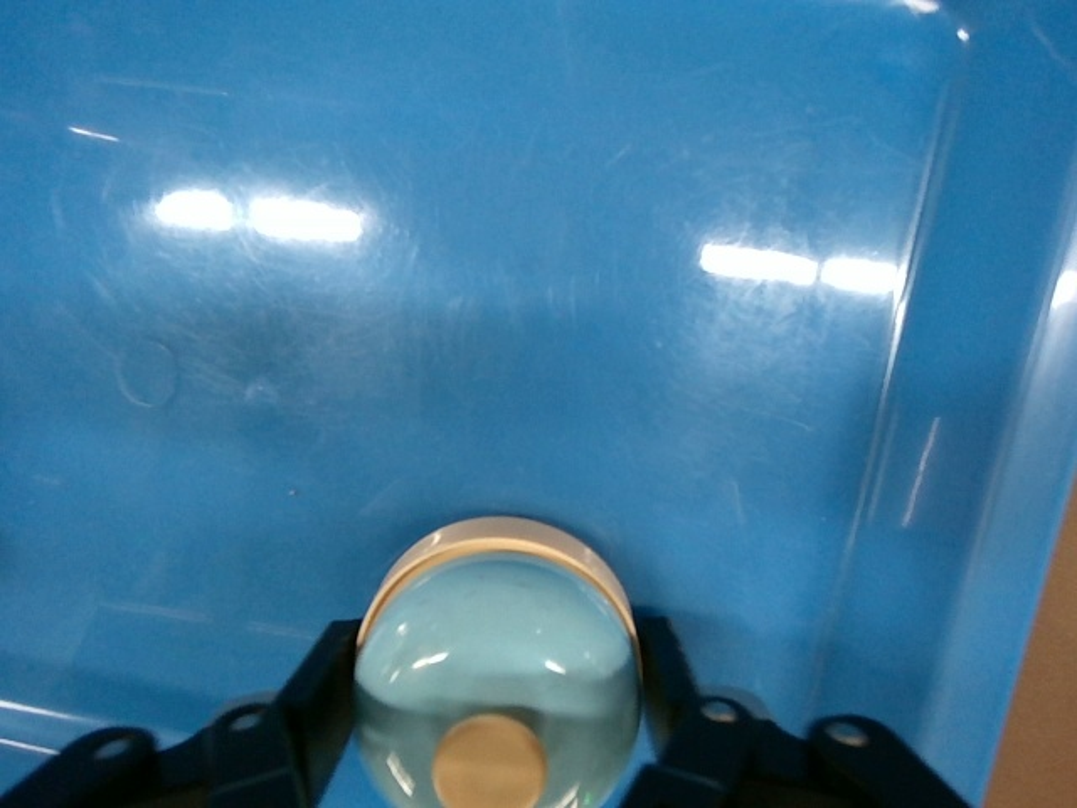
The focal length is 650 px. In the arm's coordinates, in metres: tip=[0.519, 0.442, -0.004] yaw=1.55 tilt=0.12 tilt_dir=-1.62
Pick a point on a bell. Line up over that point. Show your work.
Bell: at (498, 667)
Where the gripper would land: (499, 643)
Error right in the picture: about 0.007 m
Error up in the picture: about 0.016 m (as if seen from straight overhead; perspective puts the point's pixel below the landing spot)
Picture right, in the arm's axes = (cos(yaw), sin(yaw)) = (cos(1.55), sin(1.55)) = (0.021, 1.000)
Picture up, in the arm's axes = (-sin(yaw), cos(yaw)) = (-1.000, 0.021)
Move = error right * picture right + error up * picture up = 0.007 * (0.021, 1.000) + 0.016 * (-1.000, 0.021) = (-0.016, 0.007) m
Goal = tip + move = (0.519, 0.442) + (-0.016, 0.007) = (0.503, 0.449) m
Distance to move = sqrt((-0.016)^2 + 0.007^2) = 0.017 m
Lined up before moving (within 0.02 m)? 0.017 < 0.02, so yes
